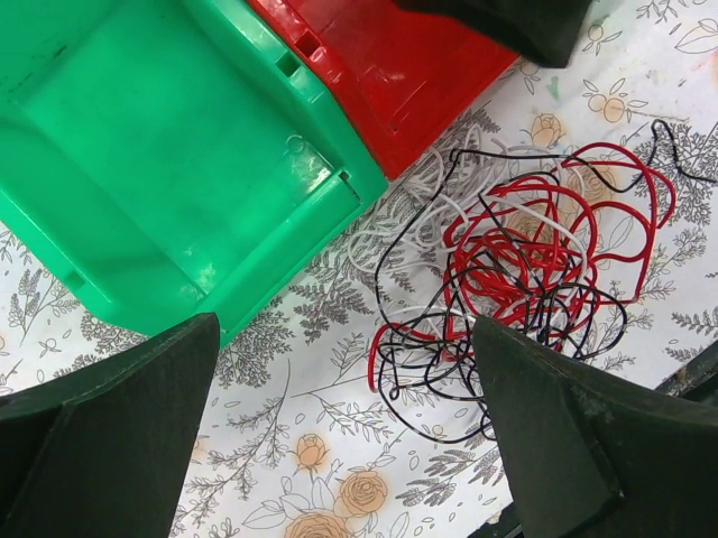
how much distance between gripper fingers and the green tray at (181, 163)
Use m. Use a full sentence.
The distance separating the green tray from the fingertips is 0.144 m.
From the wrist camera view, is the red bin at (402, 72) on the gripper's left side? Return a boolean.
False
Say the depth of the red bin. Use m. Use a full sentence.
The distance from the camera to the red bin is 0.230 m.
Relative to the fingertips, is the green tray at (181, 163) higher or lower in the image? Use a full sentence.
In the image, the green tray at (181, 163) appears higher than the fingertips.
